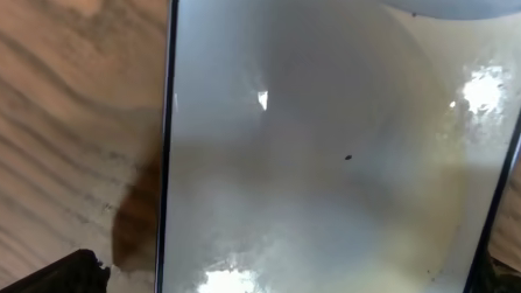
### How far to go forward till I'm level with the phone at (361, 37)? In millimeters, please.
8 millimeters

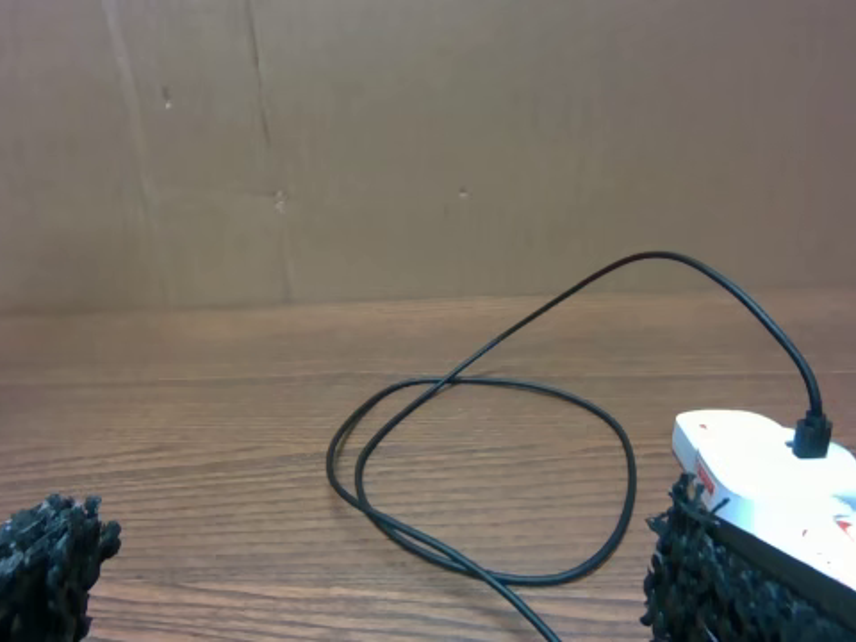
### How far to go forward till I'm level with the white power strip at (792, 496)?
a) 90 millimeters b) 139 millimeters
b

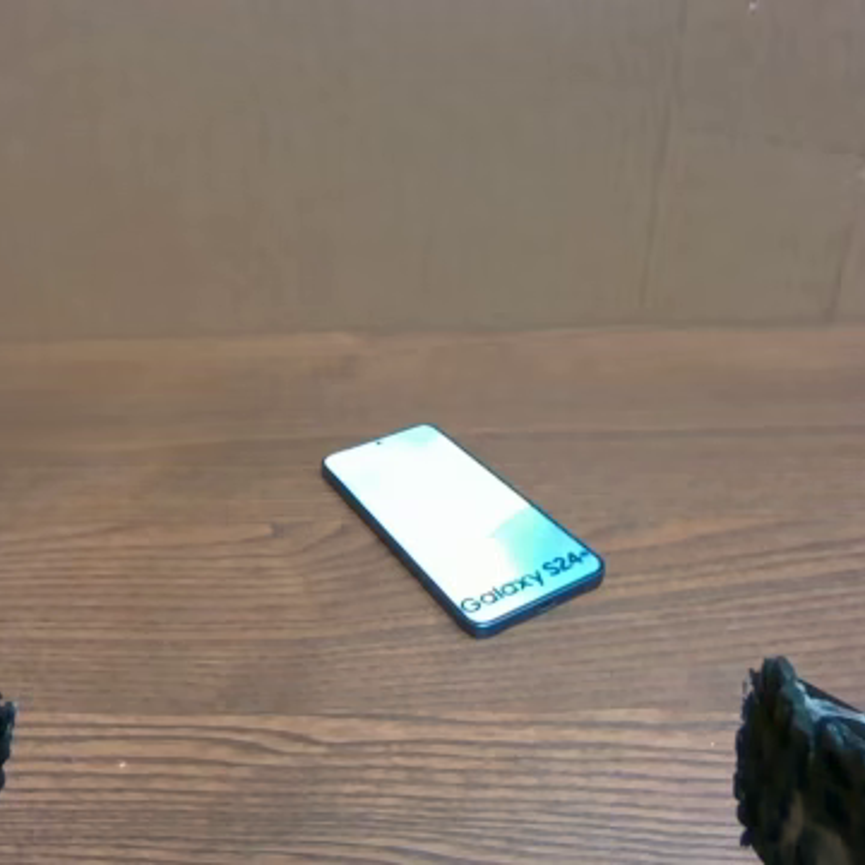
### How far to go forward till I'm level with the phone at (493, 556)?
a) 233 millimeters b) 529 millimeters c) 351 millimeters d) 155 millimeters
a

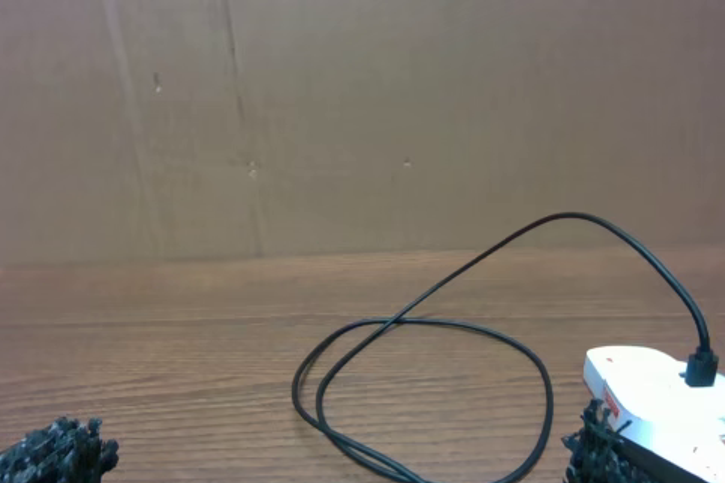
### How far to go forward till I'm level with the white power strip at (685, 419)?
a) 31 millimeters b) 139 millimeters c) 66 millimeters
b

